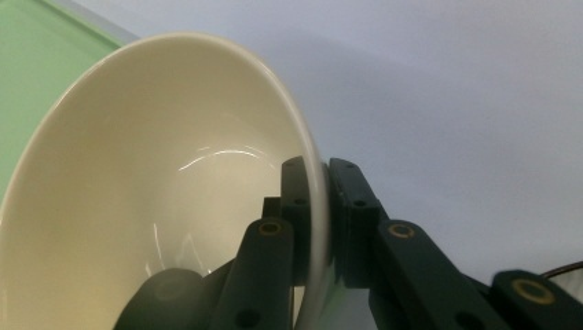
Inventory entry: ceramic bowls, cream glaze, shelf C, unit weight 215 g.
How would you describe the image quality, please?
Slightly soft and grainy
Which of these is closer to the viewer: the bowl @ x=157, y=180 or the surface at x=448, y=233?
The surface at x=448, y=233
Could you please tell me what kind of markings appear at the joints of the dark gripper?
Brass-coloured rings
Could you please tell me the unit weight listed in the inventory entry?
The listed unit weight is 215 g.
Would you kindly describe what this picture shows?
A dark robotic gripper is holding the rim of a glossy cream bowl, with a plain pale surface and a light green area behind it.
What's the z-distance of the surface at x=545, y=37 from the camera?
127 millimetres
